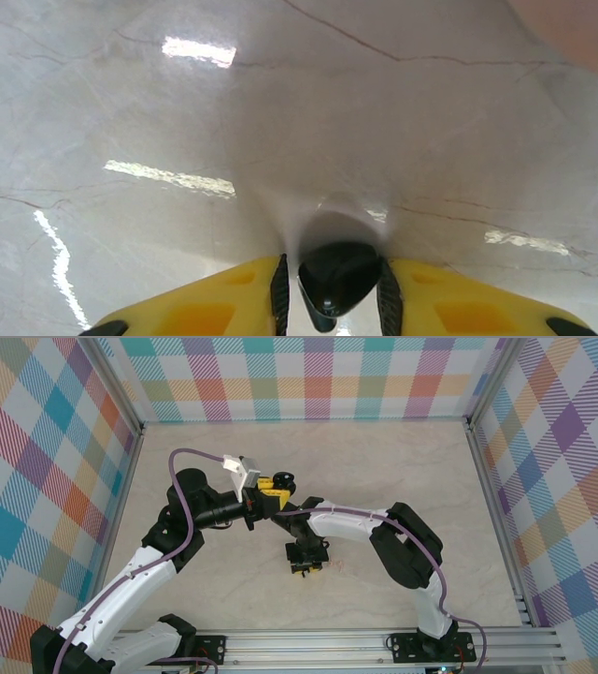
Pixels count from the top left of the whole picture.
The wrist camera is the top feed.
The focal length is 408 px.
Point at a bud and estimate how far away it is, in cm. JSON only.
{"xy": [337, 275], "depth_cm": 8.3}
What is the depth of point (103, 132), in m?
0.078
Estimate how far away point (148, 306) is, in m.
0.067
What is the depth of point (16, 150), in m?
0.083
